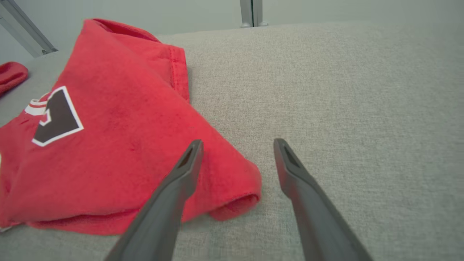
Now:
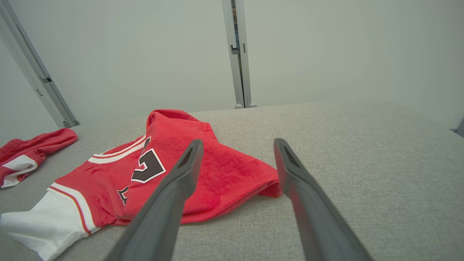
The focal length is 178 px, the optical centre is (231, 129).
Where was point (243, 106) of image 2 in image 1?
[251, 25]
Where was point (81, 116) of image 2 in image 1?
[57, 40]
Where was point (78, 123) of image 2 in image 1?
[58, 52]
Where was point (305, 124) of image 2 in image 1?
[344, 56]
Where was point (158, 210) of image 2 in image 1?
on the gripper
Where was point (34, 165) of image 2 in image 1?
out of view
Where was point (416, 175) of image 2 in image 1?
out of view
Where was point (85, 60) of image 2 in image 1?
out of view
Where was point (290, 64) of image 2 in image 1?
out of view
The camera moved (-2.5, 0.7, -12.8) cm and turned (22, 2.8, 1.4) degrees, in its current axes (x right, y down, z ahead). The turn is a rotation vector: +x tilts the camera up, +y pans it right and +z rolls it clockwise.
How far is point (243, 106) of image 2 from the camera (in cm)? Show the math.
Same point in image 1: (251, 25)
Lens distortion: small
Corrected for the turn = (251, 25) rotated by (-22, -2.8, -1.4) degrees = (239, 103)
Disparity in x = 239 − 243 = -4 px, too small to triangulate
Estimated depth ≈ 88.6 cm
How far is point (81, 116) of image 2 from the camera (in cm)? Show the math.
Same point in image 1: (57, 40)
Lens distortion: too large to triangulate
Estimated depth ≈ 100.5 cm
